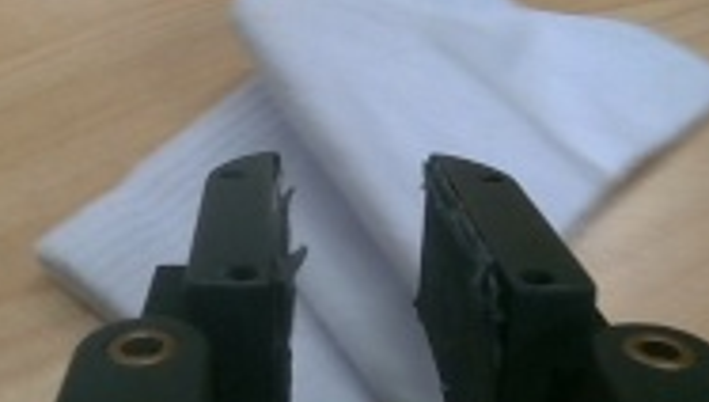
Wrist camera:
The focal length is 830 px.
The camera sees pixel [377, 89] at a depth of 0.154 metres.
From the lens, pixel [399, 221] is about 0.134 metres away.
The camera is separated from pixel [544, 142] by 0.162 metres.
In the comparison between pixel [168, 358] and pixel [9, 286], the closer to the camera is pixel [168, 358].
Between pixel [210, 290] and pixel [168, 358], the distance is 0.010 metres.
Straight-line distance, pixel [9, 286] to pixel [544, 142]: 0.108 metres.
